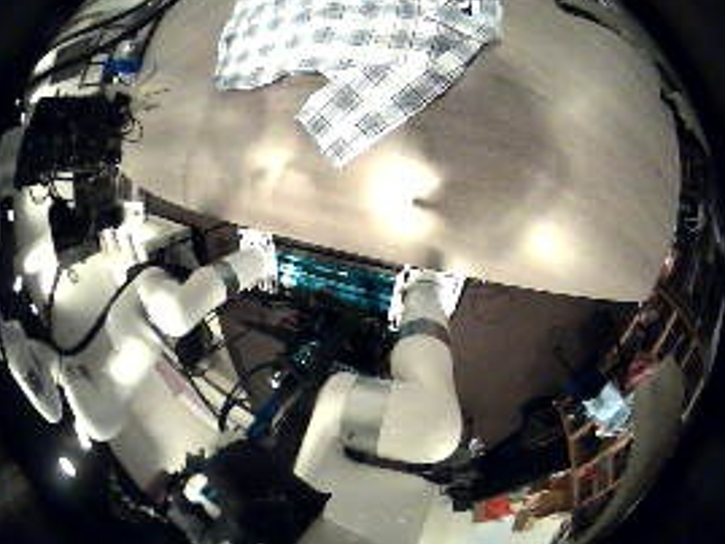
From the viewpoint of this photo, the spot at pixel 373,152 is 0.278 meters away.
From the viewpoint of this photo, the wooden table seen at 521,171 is 0.227 meters away.
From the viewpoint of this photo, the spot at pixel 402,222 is 0.312 meters away.
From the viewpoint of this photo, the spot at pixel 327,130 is 0.279 meters away.
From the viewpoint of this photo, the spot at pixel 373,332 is 0.519 meters away.
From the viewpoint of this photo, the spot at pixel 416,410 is 0.178 meters away.
